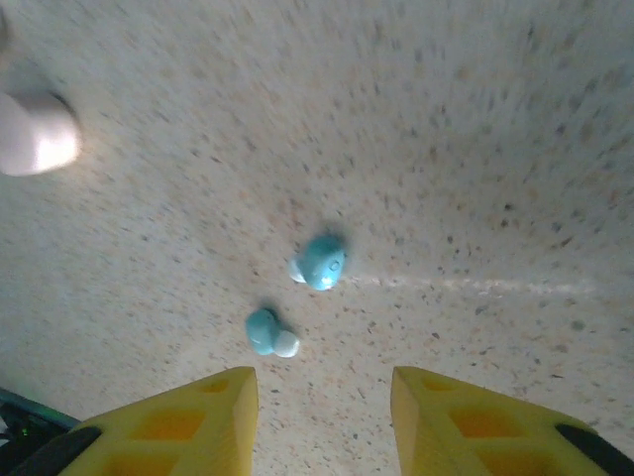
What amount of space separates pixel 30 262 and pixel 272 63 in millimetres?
278

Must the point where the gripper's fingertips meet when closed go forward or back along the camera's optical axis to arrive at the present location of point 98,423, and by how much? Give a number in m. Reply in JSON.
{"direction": "back", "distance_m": 0.029}

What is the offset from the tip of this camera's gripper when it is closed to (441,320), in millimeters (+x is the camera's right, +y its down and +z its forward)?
(44, -5, 51)

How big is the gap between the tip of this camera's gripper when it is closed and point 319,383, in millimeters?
103

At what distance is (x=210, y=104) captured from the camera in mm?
158

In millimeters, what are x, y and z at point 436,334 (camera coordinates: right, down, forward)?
(45, 35, 147)

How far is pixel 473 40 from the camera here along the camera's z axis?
0.347 feet

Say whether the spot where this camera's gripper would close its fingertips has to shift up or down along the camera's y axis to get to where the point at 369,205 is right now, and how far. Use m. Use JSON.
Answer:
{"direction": "up", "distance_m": 0.048}

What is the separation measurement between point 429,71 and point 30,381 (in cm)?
50.3

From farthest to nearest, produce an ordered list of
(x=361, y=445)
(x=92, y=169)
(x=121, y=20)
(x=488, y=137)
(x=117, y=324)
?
(x=117, y=324)
(x=92, y=169)
(x=361, y=445)
(x=121, y=20)
(x=488, y=137)

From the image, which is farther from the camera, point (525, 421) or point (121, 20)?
point (121, 20)

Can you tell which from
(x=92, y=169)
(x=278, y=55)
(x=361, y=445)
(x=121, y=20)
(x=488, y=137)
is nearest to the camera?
(x=488, y=137)

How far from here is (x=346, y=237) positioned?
150 mm

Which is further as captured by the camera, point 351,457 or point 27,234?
point 27,234

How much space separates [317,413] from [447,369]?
80 mm

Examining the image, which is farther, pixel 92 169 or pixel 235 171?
pixel 92 169

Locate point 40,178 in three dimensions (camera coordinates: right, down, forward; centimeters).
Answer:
(-17.8, -4.1, 24.6)

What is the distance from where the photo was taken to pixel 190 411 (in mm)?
70

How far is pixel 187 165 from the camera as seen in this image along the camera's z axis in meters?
0.177

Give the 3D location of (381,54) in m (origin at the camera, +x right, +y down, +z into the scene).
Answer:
(0.020, -0.058, 0.119)

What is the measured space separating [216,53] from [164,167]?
0.063 meters

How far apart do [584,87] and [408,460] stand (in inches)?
3.91

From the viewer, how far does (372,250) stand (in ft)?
0.481

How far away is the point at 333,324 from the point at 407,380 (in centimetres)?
9.2

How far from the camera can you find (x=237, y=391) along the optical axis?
76 millimetres

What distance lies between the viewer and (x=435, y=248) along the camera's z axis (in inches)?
5.29

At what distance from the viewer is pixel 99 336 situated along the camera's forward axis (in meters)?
0.292
